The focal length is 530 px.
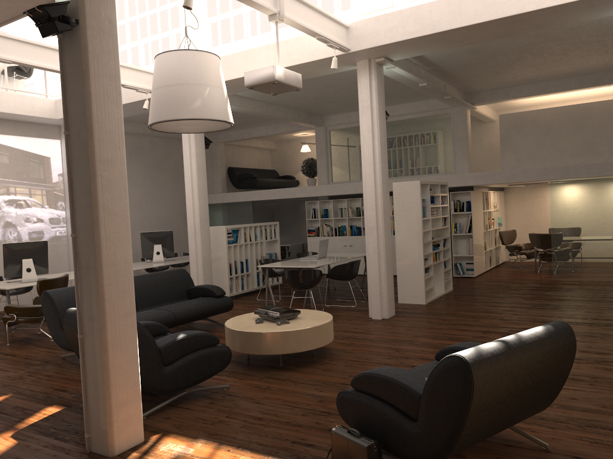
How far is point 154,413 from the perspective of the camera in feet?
19.4

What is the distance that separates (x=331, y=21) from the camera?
904 centimetres

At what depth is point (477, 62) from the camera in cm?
1202

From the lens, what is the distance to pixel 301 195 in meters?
17.6

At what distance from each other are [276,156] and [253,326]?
16997 mm

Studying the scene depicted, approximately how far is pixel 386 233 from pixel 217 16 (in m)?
5.81

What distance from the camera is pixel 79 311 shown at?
16.3 feet

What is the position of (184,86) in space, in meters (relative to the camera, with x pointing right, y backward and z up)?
(-1.84, -8.03, 2.17)

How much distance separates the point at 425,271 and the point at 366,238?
2.26 metres

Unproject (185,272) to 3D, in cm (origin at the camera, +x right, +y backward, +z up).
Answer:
(-248, -1093, -89)

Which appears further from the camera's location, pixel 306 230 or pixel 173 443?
pixel 306 230

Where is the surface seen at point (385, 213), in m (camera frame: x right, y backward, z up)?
(1.54, -10.30, 0.31)

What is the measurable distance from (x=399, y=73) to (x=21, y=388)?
8765 millimetres

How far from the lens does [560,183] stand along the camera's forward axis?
13839mm

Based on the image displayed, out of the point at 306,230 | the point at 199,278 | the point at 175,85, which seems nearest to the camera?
the point at 175,85

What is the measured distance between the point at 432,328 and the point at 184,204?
12370mm

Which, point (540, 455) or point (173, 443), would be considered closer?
point (540, 455)

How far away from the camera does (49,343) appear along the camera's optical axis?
973 cm

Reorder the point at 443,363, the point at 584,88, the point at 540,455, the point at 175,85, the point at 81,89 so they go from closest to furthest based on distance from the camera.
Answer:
1. the point at 443,363
2. the point at 540,455
3. the point at 81,89
4. the point at 175,85
5. the point at 584,88

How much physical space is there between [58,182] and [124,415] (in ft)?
39.2

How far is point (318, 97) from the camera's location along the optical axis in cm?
1479

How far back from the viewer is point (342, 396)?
15.3ft
